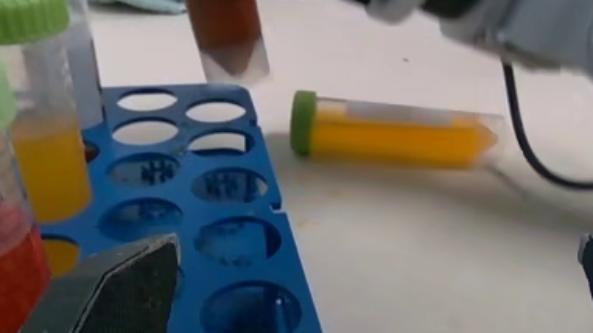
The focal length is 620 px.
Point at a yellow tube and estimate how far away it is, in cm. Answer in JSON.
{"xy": [329, 129], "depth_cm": 32.8}
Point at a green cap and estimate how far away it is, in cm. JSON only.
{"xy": [10, 7], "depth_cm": 16.4}
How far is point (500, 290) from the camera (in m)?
0.248
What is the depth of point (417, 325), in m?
0.228
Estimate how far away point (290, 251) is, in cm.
19.4
